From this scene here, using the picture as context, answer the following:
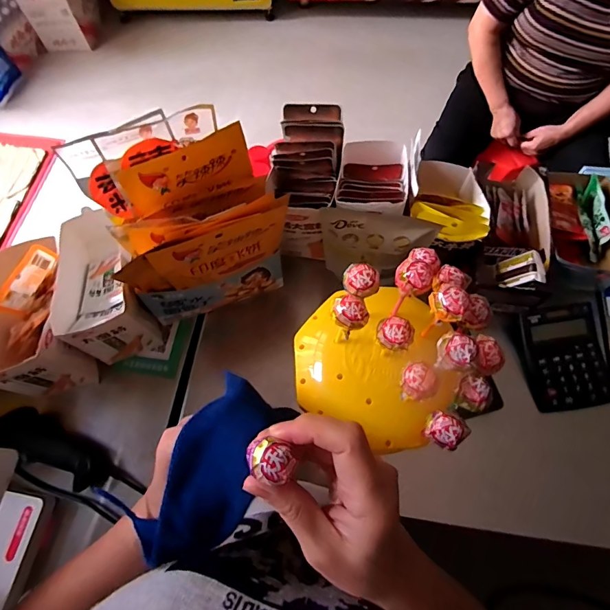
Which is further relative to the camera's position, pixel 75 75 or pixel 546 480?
pixel 75 75

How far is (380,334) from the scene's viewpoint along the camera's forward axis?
249 mm

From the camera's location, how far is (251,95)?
184.0 centimetres

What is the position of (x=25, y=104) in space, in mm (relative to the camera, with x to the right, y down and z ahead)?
(-1374, -989, 1909)

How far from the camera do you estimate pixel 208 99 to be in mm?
1794

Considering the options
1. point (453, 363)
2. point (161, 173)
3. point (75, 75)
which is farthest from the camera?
point (75, 75)

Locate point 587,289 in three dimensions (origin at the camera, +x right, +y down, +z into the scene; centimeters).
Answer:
(44.1, -2.4, 60.6)

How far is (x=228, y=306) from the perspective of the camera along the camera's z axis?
0.617 metres

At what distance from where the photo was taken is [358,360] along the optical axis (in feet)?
1.018

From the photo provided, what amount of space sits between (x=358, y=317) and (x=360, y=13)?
260.7cm

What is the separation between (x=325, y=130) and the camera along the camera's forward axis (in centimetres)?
56.9

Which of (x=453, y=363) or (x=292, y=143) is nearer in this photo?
(x=453, y=363)

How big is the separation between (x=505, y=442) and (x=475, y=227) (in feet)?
0.982

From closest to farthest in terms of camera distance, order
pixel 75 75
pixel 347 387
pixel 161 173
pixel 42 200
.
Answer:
pixel 347 387 → pixel 161 173 → pixel 42 200 → pixel 75 75

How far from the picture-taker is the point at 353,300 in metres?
0.252

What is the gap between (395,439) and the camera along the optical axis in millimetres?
304

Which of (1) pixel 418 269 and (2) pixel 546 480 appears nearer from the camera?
(1) pixel 418 269

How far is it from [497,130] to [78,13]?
2017 millimetres

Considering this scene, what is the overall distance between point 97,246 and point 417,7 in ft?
7.773

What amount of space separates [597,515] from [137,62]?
242.2cm

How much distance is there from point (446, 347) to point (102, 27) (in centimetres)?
256.1

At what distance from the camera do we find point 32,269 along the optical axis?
0.506 meters

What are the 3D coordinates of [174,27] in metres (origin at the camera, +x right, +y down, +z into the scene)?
(-0.702, -1.495, 2.093)
